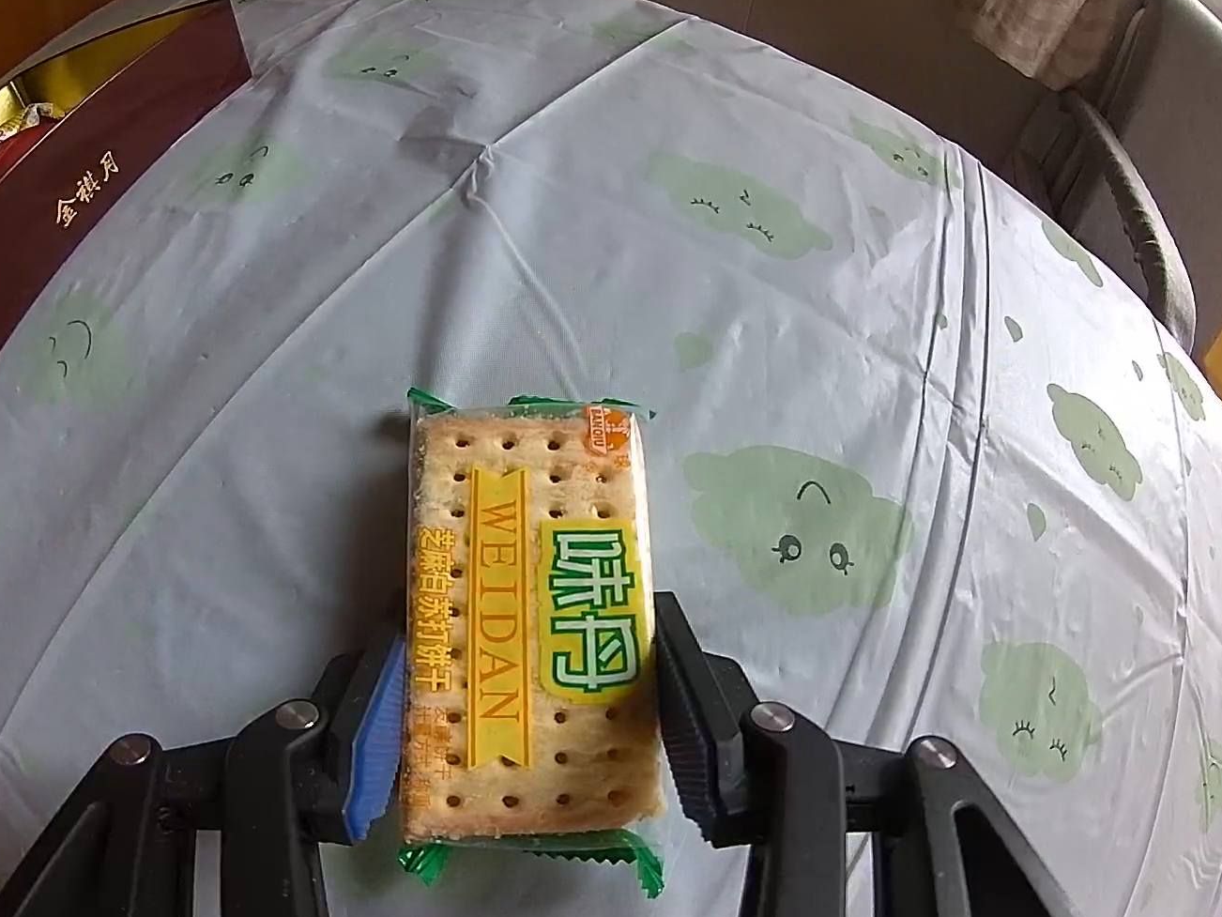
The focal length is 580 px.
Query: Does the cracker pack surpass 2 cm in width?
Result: Yes.
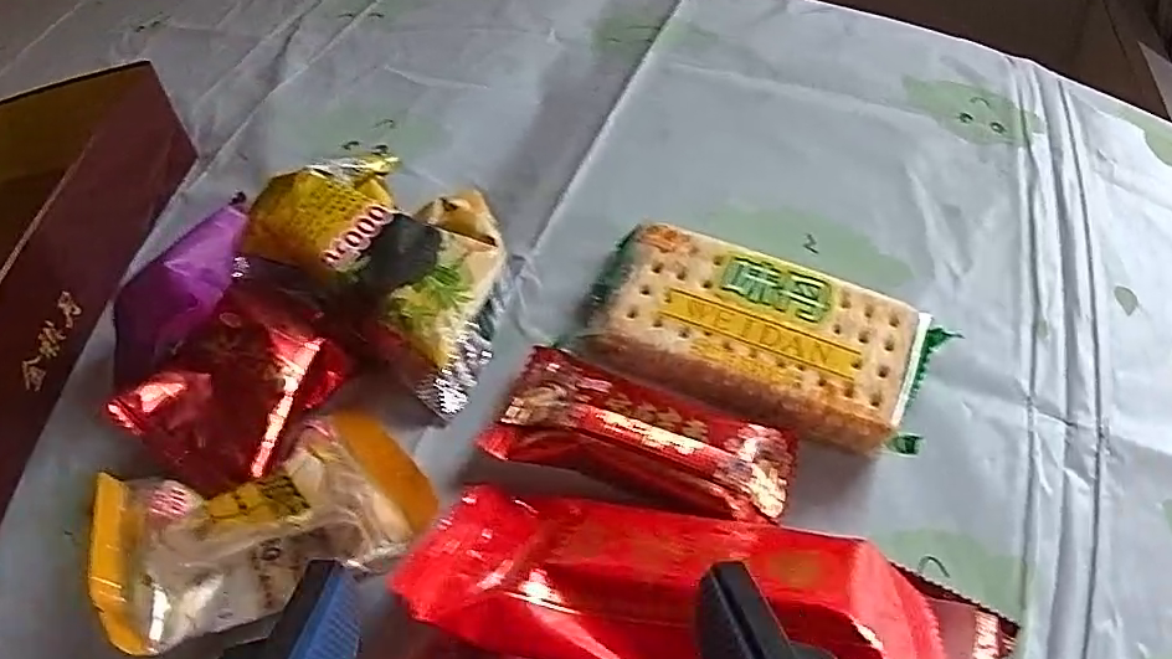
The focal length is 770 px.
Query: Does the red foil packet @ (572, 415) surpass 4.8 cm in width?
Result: No.
